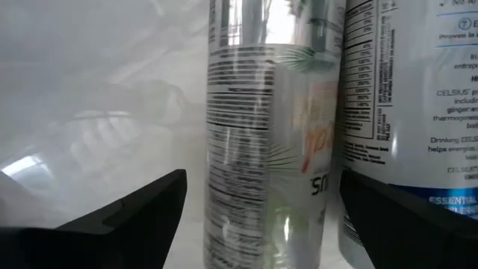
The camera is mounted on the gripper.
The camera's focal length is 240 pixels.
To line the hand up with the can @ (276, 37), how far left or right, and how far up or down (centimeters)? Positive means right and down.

(0.2, -5.9)

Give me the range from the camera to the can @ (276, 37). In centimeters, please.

7.9

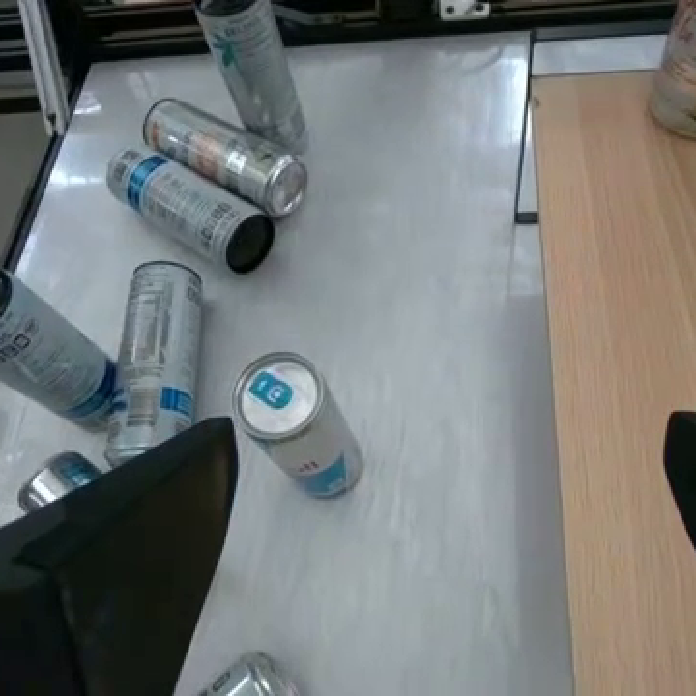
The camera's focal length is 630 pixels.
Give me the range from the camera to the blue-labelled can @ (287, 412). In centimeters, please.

33.7

